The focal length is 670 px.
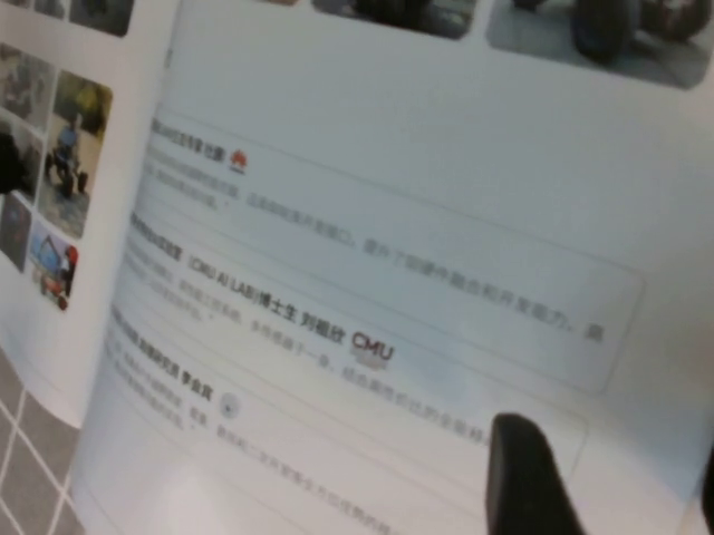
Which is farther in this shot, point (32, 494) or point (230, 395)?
point (32, 494)

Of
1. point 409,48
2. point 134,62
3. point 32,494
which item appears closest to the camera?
point 409,48

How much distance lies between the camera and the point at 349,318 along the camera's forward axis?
0.16 meters

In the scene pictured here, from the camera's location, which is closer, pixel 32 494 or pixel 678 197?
pixel 678 197

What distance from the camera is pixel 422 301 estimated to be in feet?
0.50

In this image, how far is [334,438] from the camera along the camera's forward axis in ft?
0.54

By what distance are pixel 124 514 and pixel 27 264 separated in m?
0.13

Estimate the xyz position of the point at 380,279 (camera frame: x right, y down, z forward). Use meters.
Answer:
(0.006, -0.001, 0.156)

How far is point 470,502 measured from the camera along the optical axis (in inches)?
5.78

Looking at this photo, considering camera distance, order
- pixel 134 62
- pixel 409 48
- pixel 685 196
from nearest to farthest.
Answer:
pixel 685 196
pixel 409 48
pixel 134 62

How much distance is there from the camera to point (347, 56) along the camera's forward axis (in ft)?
0.53

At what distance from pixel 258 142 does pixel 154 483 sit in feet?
0.35

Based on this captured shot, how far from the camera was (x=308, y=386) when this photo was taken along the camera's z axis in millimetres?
168

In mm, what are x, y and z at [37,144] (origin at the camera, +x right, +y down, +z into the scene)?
(-131, -57, 281)

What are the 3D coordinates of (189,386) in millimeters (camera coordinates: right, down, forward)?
(-47, 30, 192)

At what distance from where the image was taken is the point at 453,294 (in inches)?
5.81

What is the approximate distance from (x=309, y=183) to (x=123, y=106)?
0.12 meters

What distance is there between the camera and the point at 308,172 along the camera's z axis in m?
0.17

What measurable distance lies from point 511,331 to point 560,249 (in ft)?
0.07

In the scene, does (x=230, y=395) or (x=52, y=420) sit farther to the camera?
(x=52, y=420)

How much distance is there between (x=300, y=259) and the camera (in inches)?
6.64

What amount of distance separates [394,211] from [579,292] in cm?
4.5
